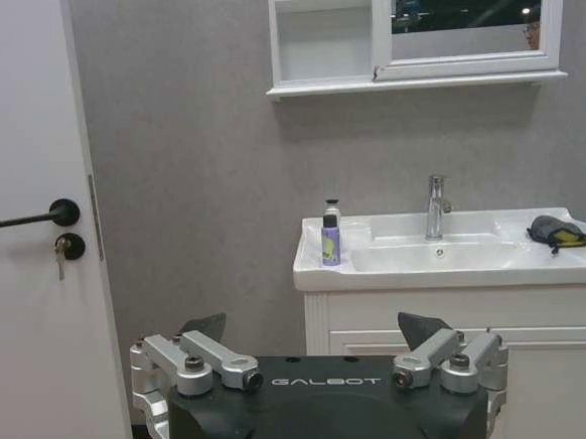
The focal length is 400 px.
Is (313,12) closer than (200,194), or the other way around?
(313,12)

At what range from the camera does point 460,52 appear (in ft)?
3.565

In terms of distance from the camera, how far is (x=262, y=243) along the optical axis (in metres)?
1.294

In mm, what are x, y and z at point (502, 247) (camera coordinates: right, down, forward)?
(593, 79, 1112)

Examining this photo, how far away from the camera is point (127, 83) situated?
1244 mm

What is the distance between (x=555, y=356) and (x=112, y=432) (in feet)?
3.132

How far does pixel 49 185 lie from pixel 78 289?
204 millimetres

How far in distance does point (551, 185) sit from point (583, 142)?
15.0 centimetres

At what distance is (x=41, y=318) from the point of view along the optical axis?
765 millimetres

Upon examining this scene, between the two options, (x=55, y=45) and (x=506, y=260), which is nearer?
(x=55, y=45)

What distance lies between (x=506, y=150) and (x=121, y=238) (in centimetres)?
126.2

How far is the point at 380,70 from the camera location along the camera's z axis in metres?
1.072

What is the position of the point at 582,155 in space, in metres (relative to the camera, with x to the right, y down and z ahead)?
(0.865, -0.191, 1.179)

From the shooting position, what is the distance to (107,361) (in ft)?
2.580

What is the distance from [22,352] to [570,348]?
112.8 centimetres

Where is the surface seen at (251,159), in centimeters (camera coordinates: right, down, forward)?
(-13.2, -18.8, 125.1)

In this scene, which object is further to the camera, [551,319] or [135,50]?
[135,50]

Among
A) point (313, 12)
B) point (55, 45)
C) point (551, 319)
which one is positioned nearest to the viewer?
point (55, 45)

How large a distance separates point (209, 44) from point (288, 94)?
0.323 meters

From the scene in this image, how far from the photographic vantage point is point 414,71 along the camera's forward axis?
1.066 meters

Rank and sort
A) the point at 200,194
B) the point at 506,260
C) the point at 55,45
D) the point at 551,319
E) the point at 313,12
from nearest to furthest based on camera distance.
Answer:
the point at 55,45, the point at 551,319, the point at 506,260, the point at 313,12, the point at 200,194

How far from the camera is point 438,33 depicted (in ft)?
3.539

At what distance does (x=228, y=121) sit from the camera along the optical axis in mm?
1238
